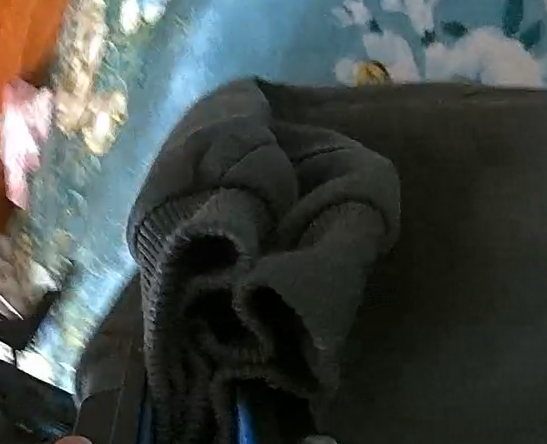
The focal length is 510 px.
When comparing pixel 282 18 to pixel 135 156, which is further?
pixel 135 156

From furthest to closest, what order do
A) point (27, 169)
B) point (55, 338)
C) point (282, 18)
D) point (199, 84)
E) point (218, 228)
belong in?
point (27, 169)
point (55, 338)
point (199, 84)
point (282, 18)
point (218, 228)

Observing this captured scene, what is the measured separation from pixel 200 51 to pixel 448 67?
0.855 ft

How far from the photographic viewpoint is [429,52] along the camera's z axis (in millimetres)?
242

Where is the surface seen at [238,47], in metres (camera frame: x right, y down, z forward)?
(-0.024, -0.137, 0.384)

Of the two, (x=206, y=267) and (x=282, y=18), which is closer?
(x=206, y=267)

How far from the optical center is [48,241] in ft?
2.33

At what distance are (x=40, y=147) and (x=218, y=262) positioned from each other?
82.4 centimetres

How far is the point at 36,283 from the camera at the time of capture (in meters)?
0.74

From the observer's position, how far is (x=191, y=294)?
99 mm

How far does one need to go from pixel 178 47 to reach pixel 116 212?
7.49 inches

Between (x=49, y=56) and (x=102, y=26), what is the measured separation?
0.889 ft

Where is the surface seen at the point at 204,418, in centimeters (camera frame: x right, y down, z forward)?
(-1.3, 4.2, 10.1)

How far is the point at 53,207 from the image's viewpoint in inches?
28.00

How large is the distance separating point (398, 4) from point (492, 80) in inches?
3.10

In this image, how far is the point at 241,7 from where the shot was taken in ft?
1.27

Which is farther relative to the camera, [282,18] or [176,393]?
[282,18]

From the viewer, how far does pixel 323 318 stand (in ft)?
0.32

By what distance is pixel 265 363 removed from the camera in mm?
97

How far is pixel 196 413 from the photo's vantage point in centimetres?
10.0

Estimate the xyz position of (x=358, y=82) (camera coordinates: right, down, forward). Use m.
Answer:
(0.050, -0.078, 0.281)

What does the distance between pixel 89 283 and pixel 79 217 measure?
0.350 ft

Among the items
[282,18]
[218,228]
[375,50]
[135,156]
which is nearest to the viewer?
[218,228]
